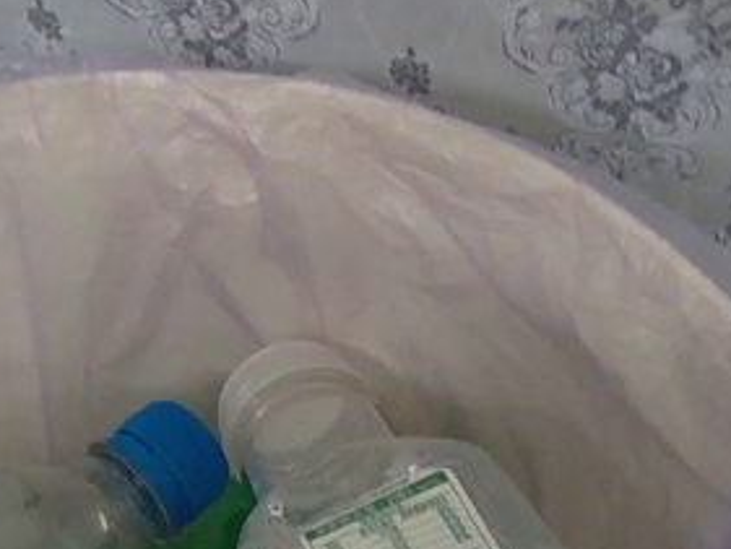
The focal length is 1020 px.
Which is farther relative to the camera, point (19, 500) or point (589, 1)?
point (589, 1)

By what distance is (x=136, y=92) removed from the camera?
23.0 centimetres

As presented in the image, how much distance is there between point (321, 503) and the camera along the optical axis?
0.190 m

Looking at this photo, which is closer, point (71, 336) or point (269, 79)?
point (269, 79)

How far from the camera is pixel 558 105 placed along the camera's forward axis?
263 millimetres

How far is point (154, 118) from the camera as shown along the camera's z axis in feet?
0.760

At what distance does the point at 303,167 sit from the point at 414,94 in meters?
0.070

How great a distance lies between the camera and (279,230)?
22.8 cm

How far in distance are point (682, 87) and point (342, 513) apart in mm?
134

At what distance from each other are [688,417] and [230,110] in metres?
0.115

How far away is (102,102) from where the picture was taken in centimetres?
23.1

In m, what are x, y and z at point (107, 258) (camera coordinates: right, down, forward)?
(-0.063, -0.004, 0.243)

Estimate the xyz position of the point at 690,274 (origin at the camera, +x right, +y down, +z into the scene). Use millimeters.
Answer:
(54, 0, 173)

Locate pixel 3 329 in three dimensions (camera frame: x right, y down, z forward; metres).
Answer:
(-0.091, 0.014, 0.250)

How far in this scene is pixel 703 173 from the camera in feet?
0.858

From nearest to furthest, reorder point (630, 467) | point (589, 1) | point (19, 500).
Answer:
point (630, 467) < point (19, 500) < point (589, 1)

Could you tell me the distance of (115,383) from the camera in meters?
0.268

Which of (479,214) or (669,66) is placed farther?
(669,66)

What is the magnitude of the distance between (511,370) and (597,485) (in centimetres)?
2.8

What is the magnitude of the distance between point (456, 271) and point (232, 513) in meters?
0.096

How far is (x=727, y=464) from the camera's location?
0.548 feet

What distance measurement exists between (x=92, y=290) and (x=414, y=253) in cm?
8.6

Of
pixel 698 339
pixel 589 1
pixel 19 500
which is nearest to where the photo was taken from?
pixel 698 339
